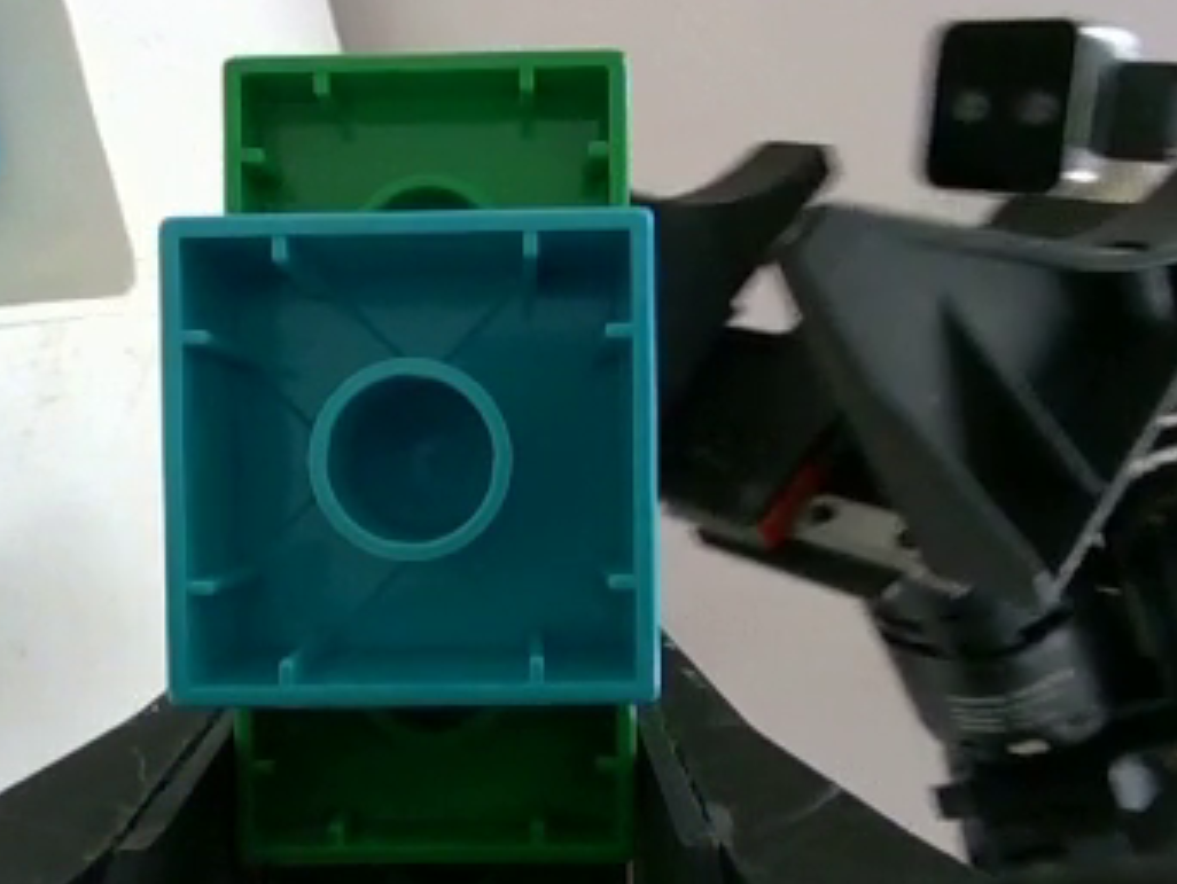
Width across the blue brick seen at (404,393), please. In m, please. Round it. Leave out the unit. 0.03
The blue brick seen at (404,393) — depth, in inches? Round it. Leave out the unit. 4
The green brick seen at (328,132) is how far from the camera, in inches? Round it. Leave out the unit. 4
